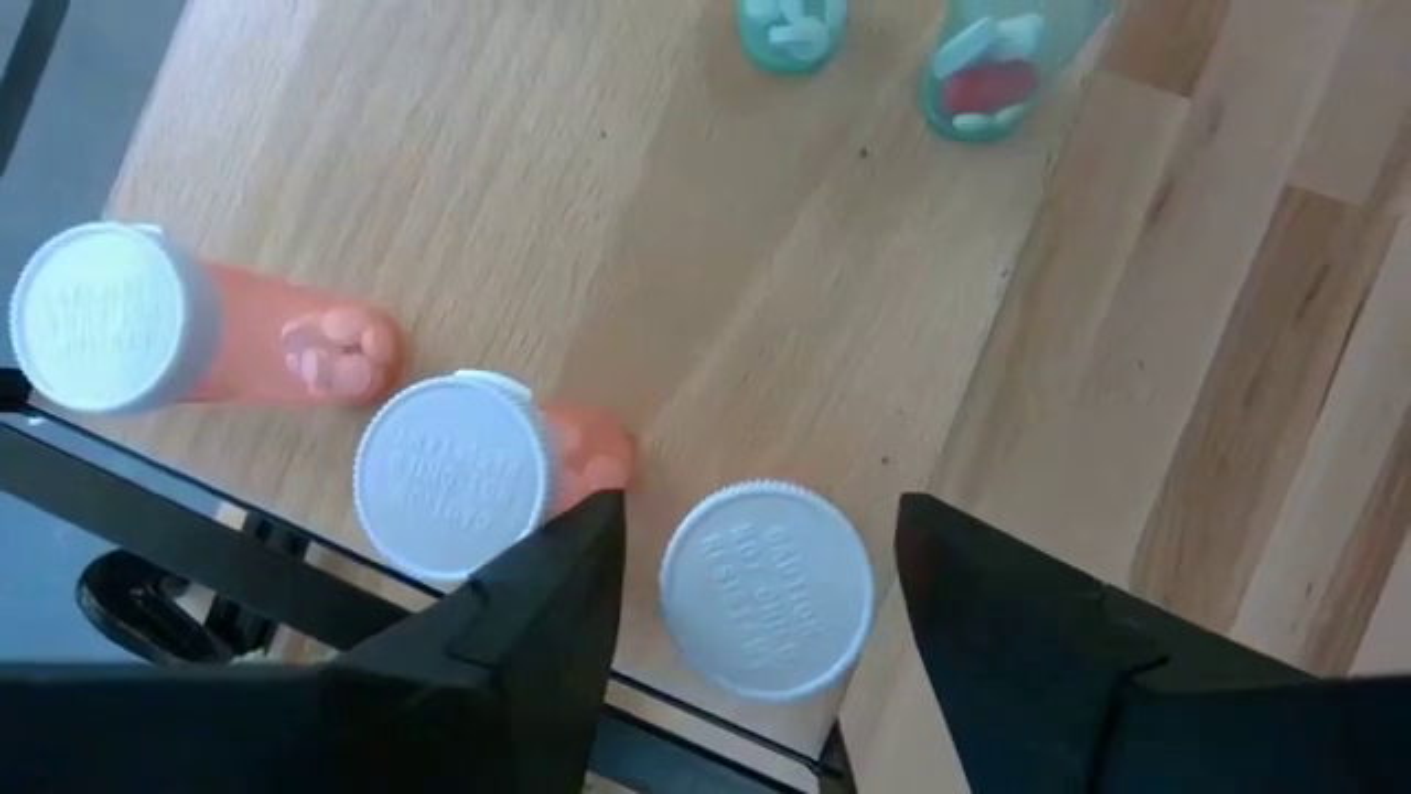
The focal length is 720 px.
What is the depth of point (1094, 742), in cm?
6.3
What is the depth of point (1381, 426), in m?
0.27
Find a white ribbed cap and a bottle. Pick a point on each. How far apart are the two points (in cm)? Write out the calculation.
White ribbed cap: pixel (115, 301), depth: about 9.6 cm
Bottle: pixel (148, 329), depth: about 9.6 cm
Gap in the image plane: about 0.6 cm
Depth gap = 9.6 - 9.6 = 0.0 cm
Total distance = sqrt(gap in the image plane^2 + depth gap^2) = sqrt(0.6^2 + 0.0^2) = 0.6 cm
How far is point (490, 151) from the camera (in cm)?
15.4
